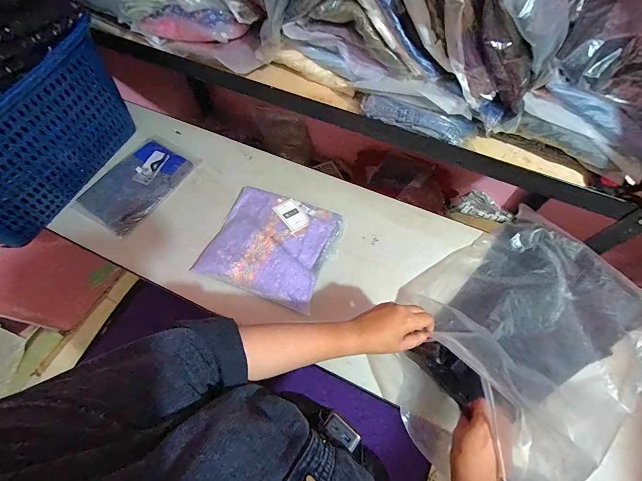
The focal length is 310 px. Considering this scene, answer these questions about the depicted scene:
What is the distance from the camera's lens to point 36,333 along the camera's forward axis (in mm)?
1312

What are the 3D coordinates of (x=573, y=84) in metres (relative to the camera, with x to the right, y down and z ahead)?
(0.433, -0.269, 0.535)

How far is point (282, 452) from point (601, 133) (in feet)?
2.335

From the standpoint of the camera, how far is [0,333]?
132.0cm

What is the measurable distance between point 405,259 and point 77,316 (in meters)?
1.398

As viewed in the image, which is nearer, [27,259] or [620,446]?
[620,446]

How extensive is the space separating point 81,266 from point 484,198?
1.633 m

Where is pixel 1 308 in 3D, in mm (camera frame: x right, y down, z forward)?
(-1112, 236, 1087)

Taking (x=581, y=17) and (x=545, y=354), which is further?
(x=545, y=354)

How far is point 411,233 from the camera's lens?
0.767 m

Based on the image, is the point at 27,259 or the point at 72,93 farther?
the point at 27,259

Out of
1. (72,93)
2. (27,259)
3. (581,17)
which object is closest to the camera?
(581,17)

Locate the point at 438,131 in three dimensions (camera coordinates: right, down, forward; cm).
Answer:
(23.6, -22.0, 62.7)

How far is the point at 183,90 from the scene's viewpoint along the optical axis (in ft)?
3.725

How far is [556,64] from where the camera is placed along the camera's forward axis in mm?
521

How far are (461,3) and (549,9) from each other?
0.143 meters

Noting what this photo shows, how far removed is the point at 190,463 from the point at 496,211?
4.174 ft

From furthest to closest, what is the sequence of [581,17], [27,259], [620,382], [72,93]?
[27,259] → [72,93] → [620,382] → [581,17]

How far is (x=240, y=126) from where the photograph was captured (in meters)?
1.372

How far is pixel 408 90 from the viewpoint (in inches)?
25.86

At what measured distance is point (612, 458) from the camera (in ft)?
1.837

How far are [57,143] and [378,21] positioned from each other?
734 mm

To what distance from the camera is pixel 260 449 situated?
0.922 feet
